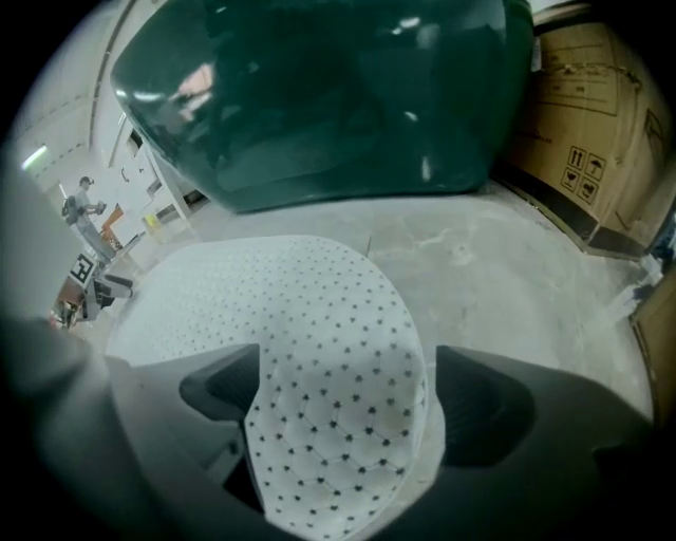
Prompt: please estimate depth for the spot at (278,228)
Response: 29.7 centimeters

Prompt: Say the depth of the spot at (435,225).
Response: 22.7 centimeters

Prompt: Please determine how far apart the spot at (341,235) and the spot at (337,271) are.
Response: 8.1 centimeters

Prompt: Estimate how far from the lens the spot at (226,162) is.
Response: 26.5 centimeters

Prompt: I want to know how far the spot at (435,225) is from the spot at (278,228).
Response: 28.4 centimeters

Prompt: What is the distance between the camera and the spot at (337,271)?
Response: 18.7 centimeters

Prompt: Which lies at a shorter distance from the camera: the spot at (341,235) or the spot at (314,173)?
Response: the spot at (341,235)

